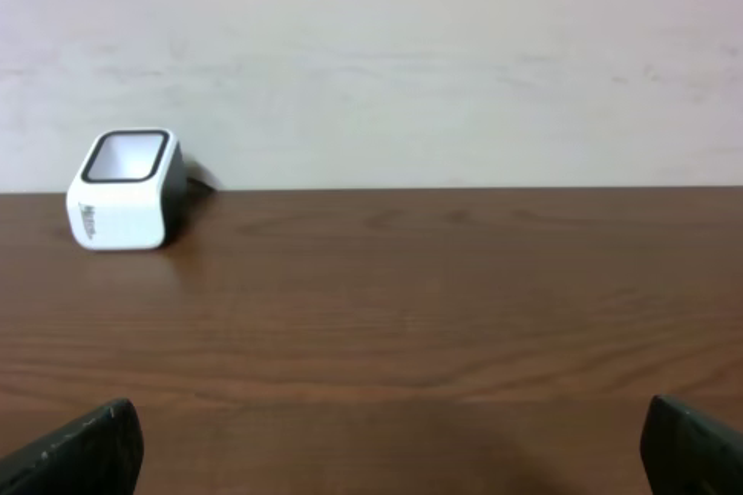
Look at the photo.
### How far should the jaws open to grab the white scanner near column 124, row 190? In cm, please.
Around 10.9 centimetres, I'd say.

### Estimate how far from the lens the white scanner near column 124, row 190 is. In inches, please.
Roughly 17.8 inches.

